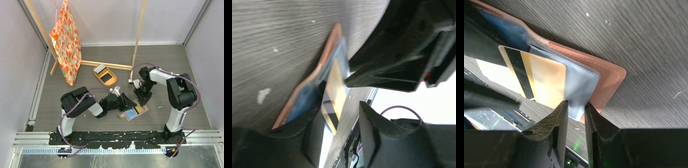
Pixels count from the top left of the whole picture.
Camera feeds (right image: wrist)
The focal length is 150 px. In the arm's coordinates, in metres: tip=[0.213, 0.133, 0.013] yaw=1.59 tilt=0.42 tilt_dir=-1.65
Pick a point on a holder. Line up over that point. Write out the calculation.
Holder: at (606, 75)
Spot straight below the gripper: (575, 104)
Error right in the picture ≈ 0.025 m
Error up in the picture ≈ 0.049 m
Picture right, in the arm's axes = (cos(yaw), sin(yaw)) = (cos(1.59), sin(1.59)) = (-0.019, 1.000)
Picture up, in the arm's axes = (-sin(yaw), cos(yaw)) = (-1.000, -0.019)
Move = error right · picture right + error up · picture up = 0.025 · (-0.019, 1.000) + 0.049 · (-1.000, -0.019) = (-0.049, 0.024) m
Target = tip + move = (0.213, 0.133) + (-0.049, 0.024) = (0.164, 0.157) m
Distance to move = √((-0.049)² + 0.024²) = 0.055 m
Already lined up (within 0.02 m)? 0.055 ≥ 0.02, so no
